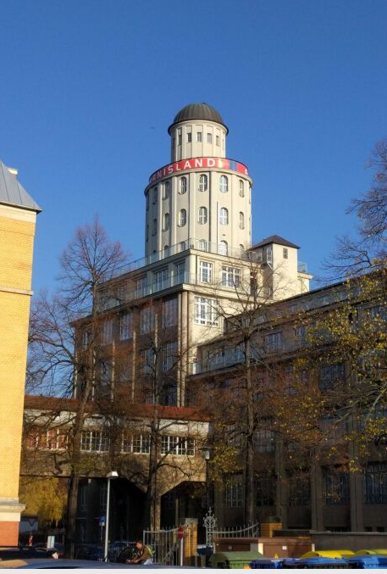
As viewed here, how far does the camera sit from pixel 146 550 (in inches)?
801

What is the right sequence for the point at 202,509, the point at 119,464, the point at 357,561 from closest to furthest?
the point at 357,561
the point at 119,464
the point at 202,509

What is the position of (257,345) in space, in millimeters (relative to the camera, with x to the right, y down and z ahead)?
(3232, 2935, 38781)

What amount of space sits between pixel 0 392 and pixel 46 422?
34.3 feet

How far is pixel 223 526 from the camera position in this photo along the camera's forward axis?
54.6 metres

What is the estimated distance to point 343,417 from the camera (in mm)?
21775

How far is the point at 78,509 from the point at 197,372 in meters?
15.3

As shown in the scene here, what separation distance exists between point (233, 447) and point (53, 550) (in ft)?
70.0

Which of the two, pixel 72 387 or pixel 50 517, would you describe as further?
pixel 50 517

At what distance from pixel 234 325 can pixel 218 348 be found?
3.15 meters

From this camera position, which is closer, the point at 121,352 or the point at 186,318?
the point at 121,352

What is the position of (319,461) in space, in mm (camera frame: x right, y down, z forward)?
(8017, 11085, 48939)

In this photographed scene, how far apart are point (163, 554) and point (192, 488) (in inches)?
1049

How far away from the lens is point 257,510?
5468 centimetres

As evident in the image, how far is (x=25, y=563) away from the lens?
754 centimetres

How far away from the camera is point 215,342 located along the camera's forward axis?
60.3 meters

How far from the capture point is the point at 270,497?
179ft

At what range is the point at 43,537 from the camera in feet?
228

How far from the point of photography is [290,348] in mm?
47902

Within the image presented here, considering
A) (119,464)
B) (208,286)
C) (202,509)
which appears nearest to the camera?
(119,464)

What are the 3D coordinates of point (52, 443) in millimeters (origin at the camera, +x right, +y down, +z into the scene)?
(-7380, 8133, 40325)

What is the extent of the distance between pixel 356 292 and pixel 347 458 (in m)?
11.9

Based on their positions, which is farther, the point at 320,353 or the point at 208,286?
the point at 208,286
